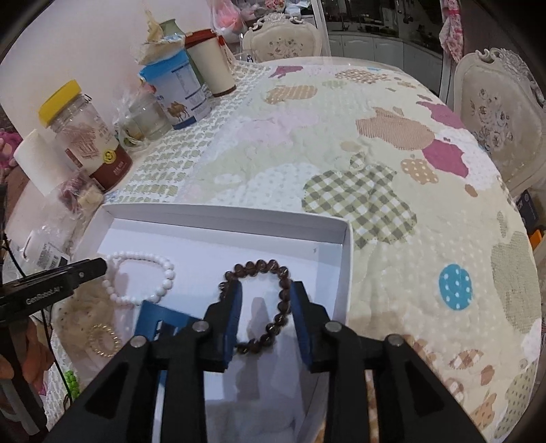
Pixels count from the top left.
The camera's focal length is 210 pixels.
<question>Let me check the distance from pixel (x=194, y=341) to pixel (x=138, y=234). I need it in centimeters.</question>
<answer>about 21.8 centimetres</answer>
<question>How far does the camera sit from pixel (x=137, y=110)? I need it in centimeters.</question>
<answer>about 35.7 centimetres</answer>
<question>depth check: pixel (x=229, y=346) vs pixel (x=238, y=201), which is farther</question>
<answer>pixel (x=238, y=201)</answer>
<question>does pixel (x=167, y=311) sit closer to the lens than pixel (x=138, y=234) does
True or false?</question>
<answer>true</answer>
